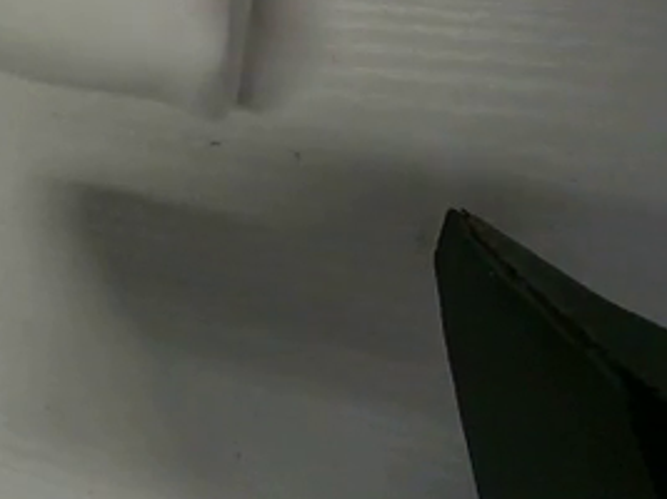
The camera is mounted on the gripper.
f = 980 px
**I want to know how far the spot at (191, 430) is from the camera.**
The depth is 18.6 centimetres.

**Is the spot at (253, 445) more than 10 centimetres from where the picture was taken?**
yes

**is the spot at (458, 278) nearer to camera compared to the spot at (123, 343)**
yes

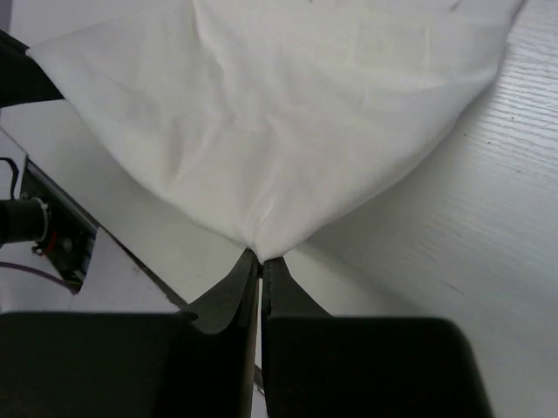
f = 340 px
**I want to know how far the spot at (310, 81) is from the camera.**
The depth is 23.0 centimetres.

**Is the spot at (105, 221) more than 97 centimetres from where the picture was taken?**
no

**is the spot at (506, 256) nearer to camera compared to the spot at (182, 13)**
yes

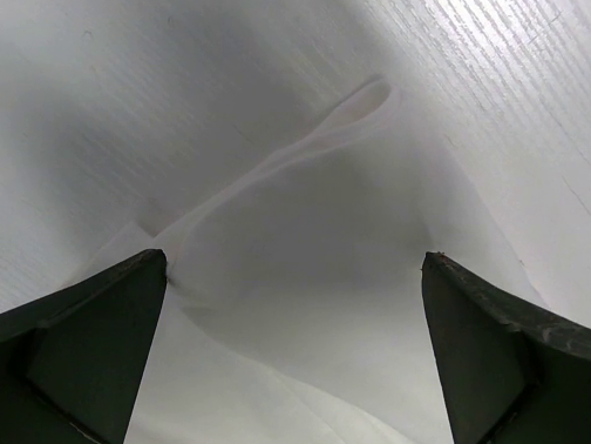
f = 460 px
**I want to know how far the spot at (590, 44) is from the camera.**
The depth is 13.1 centimetres.

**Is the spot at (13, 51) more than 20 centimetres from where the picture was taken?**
no

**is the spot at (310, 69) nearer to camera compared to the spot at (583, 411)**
no

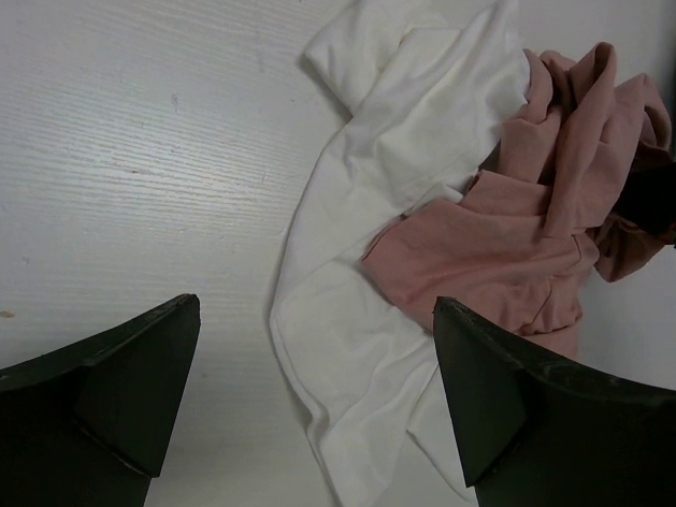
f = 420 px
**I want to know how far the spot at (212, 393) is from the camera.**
The depth is 26.7 centimetres.

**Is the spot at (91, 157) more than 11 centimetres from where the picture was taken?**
yes

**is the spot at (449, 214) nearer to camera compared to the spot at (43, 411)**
no

